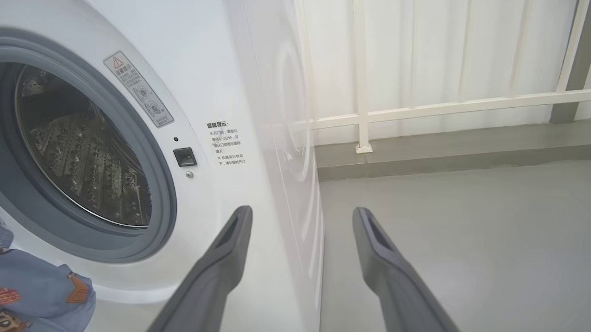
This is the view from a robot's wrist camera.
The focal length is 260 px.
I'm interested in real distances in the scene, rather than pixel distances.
How far off is the spot at pixel (87,88) from the spot at pixel (220,63)? Use a full sentence.
=> distance from the spot at pixel (220,63) to the spot at pixel (87,88) is roughly 14.9 cm
Find the real distance, not the image one, between the spot at pixel (171,69) and the spot at pixel (484,260). Use a full sentence.
=> The 3D distance between the spot at pixel (171,69) and the spot at pixel (484,260) comes to 72.5 cm.
Depth ordering question: the spot at pixel (466,309) in front of the spot at pixel (171,69) relative to the camera?
=> No.
does the spot at pixel (511,173) sit closer to the lens than the spot at pixel (220,63) does
=> No.
Of the spot at pixel (87,88) and the spot at pixel (484,260), which sits deeper in the scene? Use a full sentence.
=> Of the spot at pixel (87,88) and the spot at pixel (484,260), the one farther from the camera is the spot at pixel (484,260).
Camera-to-spot at pixel (558,249) range? Use a full sentence.
=> The camera's distance to the spot at pixel (558,249) comes out to 56.8 cm.
